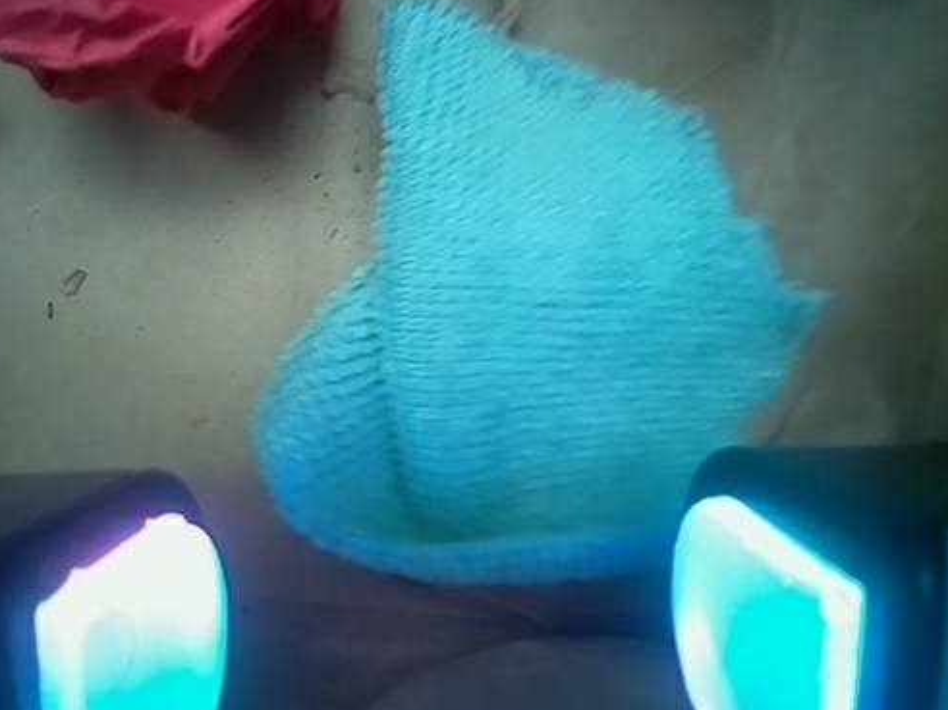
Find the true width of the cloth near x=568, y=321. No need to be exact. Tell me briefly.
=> I'd estimate 58 mm.
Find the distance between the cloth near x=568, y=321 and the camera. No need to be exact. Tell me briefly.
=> I'd estimate 79 mm.
